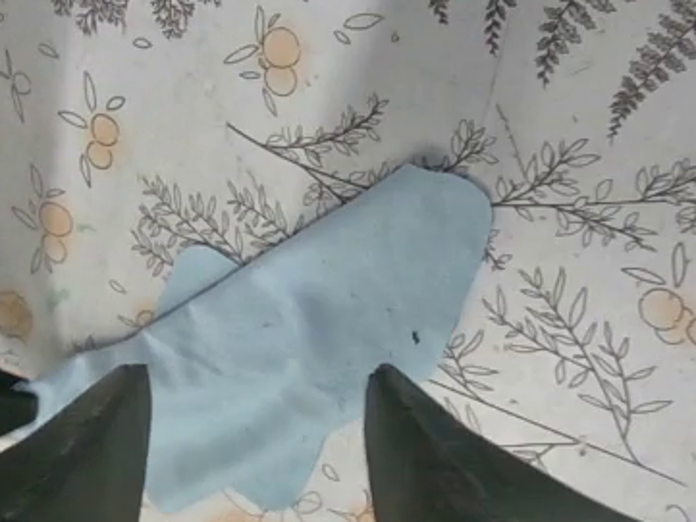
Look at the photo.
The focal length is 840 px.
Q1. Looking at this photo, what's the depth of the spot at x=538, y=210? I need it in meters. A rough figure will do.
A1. 0.19 m

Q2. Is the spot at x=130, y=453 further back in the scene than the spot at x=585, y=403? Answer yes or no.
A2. no

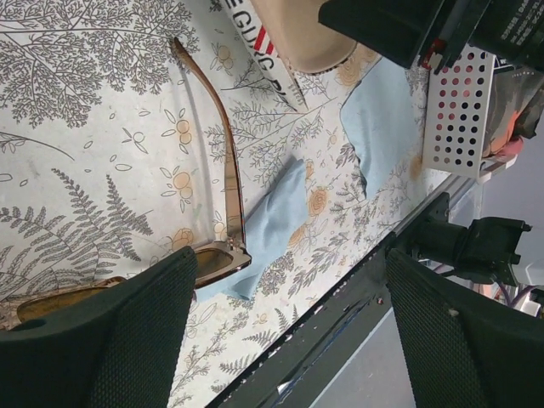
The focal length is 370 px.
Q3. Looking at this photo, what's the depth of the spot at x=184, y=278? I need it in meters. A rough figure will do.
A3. 0.13 m

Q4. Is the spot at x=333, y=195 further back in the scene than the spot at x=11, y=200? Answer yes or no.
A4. yes

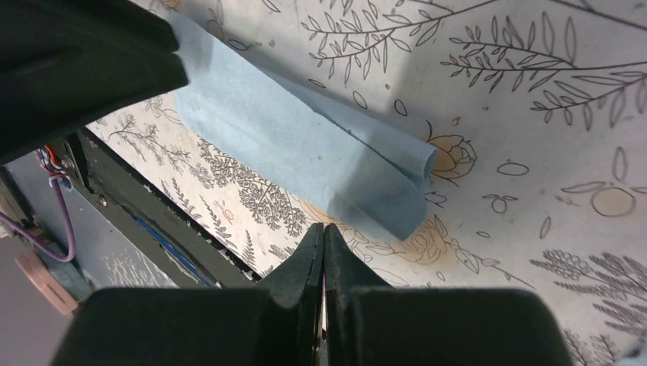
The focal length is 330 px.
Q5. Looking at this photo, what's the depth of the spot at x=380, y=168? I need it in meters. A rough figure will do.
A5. 0.12 m

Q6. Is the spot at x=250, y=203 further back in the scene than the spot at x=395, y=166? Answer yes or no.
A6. yes

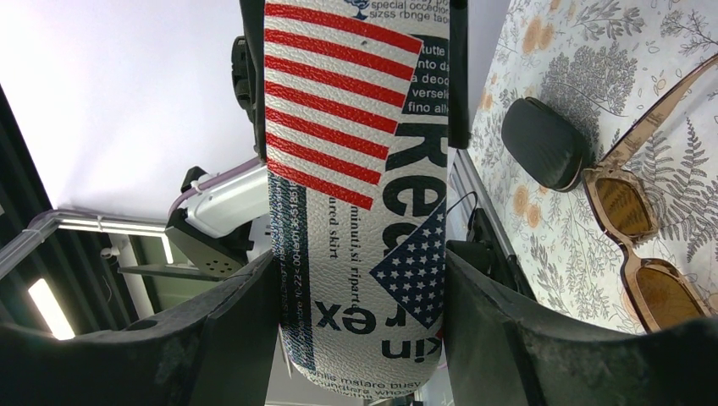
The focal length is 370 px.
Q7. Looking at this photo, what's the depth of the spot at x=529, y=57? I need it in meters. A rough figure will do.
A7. 0.48 m

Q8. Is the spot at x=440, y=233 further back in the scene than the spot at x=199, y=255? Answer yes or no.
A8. no

